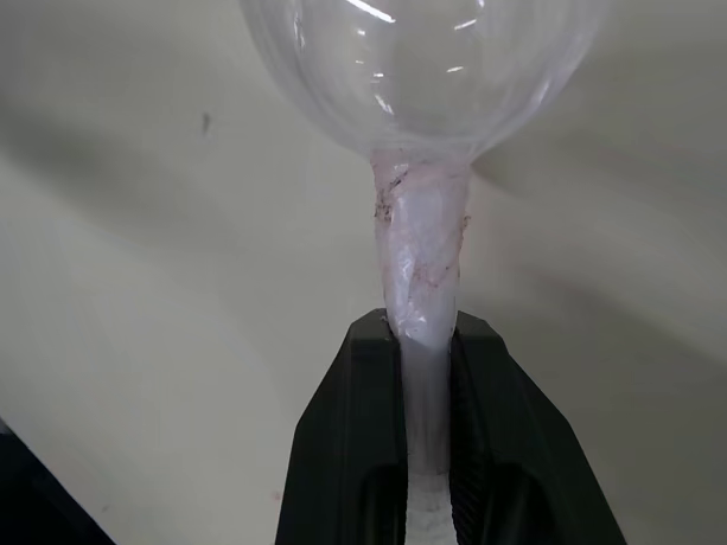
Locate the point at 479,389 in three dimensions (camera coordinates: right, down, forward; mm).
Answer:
(17, 17, 68)

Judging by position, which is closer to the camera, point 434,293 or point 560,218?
point 434,293

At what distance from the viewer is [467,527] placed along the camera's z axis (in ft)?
0.225

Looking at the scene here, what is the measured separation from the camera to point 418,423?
7.6cm

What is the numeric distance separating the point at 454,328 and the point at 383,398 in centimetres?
2.1

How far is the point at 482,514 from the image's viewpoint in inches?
2.53

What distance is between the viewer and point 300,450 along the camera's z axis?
0.063 metres

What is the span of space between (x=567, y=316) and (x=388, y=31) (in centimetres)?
8.1

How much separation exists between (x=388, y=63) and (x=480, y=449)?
88 mm

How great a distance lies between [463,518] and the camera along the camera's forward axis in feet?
0.228

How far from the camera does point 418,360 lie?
0.076m

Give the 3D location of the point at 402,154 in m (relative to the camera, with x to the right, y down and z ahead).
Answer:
(0.006, -0.018, 0.073)

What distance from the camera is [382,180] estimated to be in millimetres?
77

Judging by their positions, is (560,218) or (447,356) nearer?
(447,356)

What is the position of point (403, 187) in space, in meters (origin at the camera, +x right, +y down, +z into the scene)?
(0.006, -0.013, 0.073)

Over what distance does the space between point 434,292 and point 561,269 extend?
0.173 feet

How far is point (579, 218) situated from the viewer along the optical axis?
11.1 centimetres

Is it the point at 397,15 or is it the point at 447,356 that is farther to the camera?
the point at 397,15

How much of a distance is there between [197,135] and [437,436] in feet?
0.443

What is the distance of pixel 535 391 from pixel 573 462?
1.0 cm

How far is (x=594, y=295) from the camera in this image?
0.113 m
